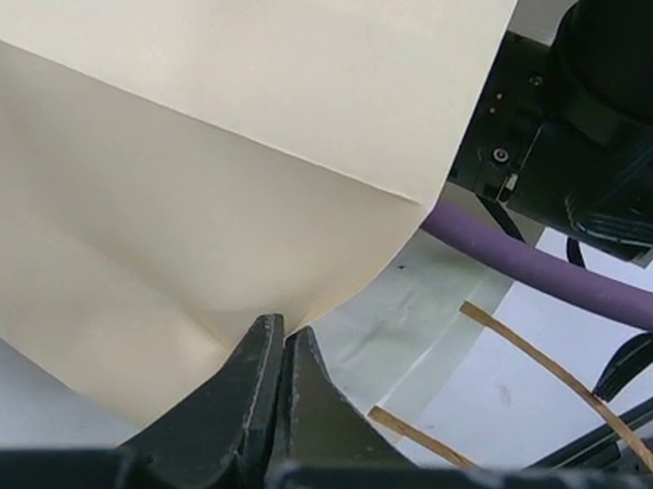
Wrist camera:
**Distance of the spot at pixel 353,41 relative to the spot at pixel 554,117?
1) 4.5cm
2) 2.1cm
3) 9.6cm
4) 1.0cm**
3)

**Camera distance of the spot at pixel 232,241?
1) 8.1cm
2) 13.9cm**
2)

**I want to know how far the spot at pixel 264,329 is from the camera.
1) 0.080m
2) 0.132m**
2)

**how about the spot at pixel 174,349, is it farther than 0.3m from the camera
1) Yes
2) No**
2)

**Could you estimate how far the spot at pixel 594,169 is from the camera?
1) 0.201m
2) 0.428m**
1)

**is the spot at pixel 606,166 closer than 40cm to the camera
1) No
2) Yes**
2)

